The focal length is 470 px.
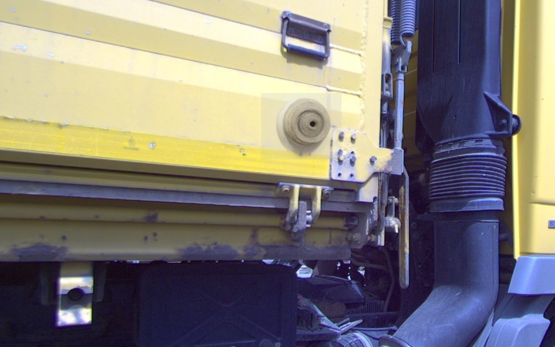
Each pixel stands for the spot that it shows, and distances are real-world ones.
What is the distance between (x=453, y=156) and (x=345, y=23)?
62 cm

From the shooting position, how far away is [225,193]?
117 cm

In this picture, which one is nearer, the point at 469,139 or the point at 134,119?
the point at 134,119

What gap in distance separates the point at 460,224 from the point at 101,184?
1.11m

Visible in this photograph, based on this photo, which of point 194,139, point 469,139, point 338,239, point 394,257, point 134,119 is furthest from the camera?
point 338,239

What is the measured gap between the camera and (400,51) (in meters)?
1.24

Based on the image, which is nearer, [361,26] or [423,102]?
[361,26]

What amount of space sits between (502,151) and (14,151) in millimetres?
1419

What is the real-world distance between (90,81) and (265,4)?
1.66 ft

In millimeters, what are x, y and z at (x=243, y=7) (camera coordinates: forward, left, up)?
(1142, 70, 357)

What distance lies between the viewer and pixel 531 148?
137 centimetres

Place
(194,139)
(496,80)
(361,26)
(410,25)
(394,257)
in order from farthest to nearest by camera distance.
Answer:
(394,257), (496,80), (361,26), (410,25), (194,139)

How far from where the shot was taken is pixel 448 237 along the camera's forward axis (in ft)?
5.19

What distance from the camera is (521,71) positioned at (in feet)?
5.05

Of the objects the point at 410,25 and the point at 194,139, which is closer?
the point at 194,139

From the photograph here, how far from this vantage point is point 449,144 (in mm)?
1560

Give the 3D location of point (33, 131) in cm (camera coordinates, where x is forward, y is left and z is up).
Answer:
(124, 57, 9)

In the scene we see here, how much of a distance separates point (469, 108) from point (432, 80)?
12.4 inches

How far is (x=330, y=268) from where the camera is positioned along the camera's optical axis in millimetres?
3159

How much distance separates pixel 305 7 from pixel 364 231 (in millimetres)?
1734

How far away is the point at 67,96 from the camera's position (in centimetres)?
130

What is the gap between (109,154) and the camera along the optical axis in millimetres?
1330

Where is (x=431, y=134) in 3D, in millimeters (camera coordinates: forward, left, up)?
(1718, -573, 140)
